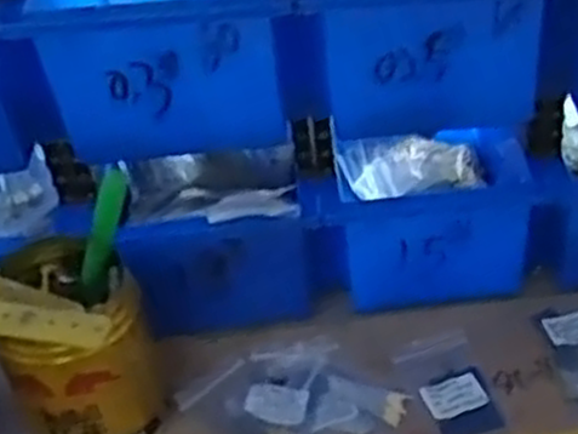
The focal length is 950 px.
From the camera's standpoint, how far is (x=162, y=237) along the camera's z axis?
0.467m

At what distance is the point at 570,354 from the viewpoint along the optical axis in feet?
1.541

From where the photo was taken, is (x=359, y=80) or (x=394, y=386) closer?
(x=359, y=80)

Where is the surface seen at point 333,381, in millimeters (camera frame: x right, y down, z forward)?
(23, 82, 475)

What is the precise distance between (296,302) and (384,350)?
5.5cm

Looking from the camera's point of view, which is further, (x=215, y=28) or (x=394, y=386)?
(x=394, y=386)

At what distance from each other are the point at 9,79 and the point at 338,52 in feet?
0.443

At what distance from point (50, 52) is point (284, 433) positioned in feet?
0.643

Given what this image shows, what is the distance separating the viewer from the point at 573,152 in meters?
0.515

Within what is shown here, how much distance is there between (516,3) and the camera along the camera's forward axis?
1.289 feet

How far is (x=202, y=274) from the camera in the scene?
0.484m

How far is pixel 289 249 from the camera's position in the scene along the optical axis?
18.98 inches

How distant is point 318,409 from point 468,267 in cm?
10.7

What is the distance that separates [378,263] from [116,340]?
13.6 cm

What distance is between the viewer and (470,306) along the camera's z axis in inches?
19.89

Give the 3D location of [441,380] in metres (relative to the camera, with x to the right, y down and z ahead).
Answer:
(0.076, 0.081, 0.466)

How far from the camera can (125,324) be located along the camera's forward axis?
0.425 metres

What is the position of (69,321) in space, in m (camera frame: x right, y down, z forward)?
(-0.084, 0.042, 0.390)

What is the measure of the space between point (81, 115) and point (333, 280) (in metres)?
0.155

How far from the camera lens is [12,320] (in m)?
0.397
